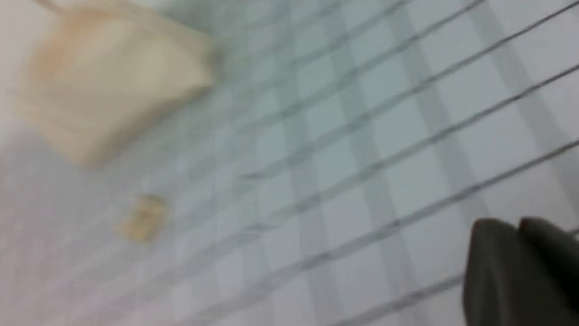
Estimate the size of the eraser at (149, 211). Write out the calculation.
Physical span: about 4.0 cm
Endpoints: (133, 241), (159, 196)
Span in the image = sqrt((159 - 133)^2 + (241 - 196)^2) = 52 px
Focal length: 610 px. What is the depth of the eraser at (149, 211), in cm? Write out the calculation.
Distance = focal length * physical span / span in the image = 610 * 4.0 / 52 = 46.9 cm
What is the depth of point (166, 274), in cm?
44.5
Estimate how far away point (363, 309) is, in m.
0.348
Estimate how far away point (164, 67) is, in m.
0.540
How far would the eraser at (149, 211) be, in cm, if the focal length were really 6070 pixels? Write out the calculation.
Distance = focal length * physical span / span in the image = 6070 * 4.0 / 52 = 466.9 cm
